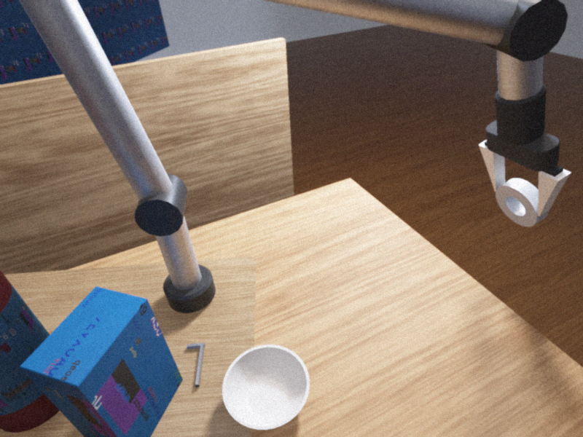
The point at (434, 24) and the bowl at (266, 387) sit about 41.3 cm from each other.
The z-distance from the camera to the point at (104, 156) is 83.3 cm.
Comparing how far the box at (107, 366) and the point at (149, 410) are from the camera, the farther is the point at (149, 410).
